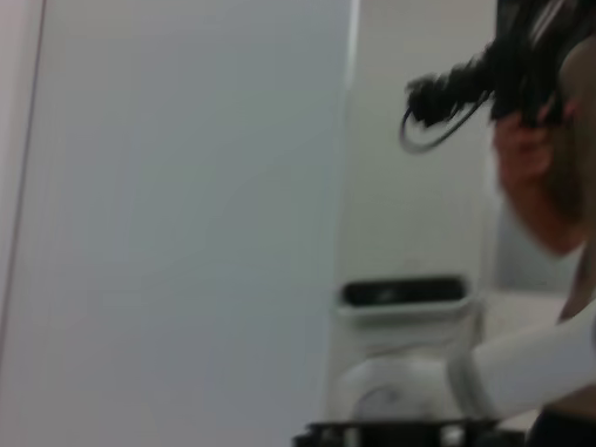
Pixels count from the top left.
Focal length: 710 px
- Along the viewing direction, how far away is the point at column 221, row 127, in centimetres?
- 85.6 centimetres.
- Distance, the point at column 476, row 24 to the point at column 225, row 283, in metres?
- 1.400 metres.
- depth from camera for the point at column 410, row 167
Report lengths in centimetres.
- 190.1 centimetres.
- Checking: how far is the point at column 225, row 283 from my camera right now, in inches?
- 32.5 inches.
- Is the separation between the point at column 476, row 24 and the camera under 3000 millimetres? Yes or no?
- Yes.
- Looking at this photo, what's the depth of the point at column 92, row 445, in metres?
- 0.813 metres.
